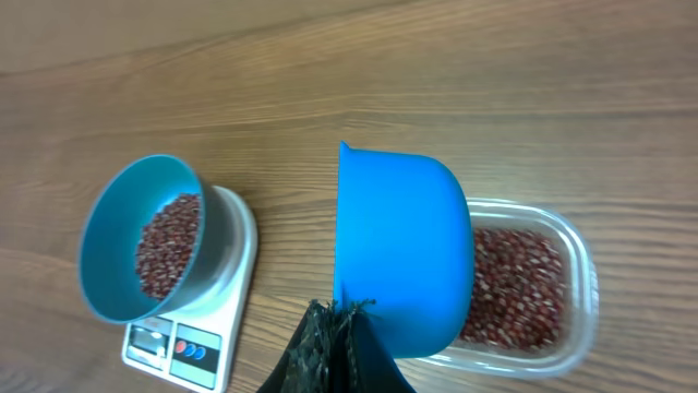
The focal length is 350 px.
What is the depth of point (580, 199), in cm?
30.5
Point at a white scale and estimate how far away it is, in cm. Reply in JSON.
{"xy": [180, 342], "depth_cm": 39.1}
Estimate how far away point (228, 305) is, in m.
0.38
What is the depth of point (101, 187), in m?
0.56
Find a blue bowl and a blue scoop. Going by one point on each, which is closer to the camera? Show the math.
Blue bowl: pixel (158, 176), depth ≈ 40.0 cm
Blue scoop: pixel (404, 258), depth ≈ 10.7 cm
Comparison: 10.7 < 40.0
Closer: blue scoop
